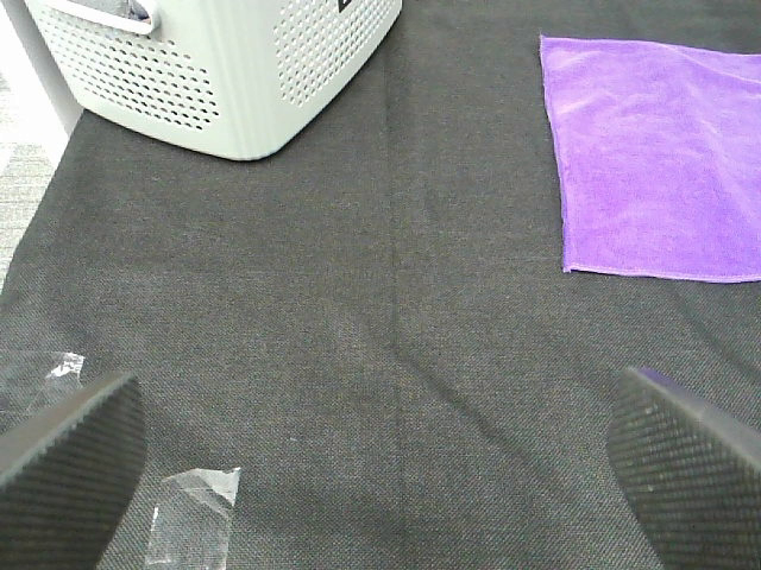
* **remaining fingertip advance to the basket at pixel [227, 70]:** 35 centimeters.
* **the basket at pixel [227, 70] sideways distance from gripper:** 11 centimeters left.
